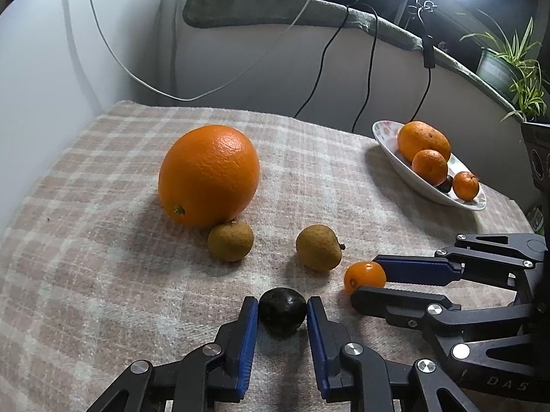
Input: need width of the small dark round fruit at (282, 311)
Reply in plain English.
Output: My estimate is 1.0 inches.
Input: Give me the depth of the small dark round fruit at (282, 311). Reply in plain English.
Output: Approximately 4.4 inches.
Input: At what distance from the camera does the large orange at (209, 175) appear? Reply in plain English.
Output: About 4.8 inches.
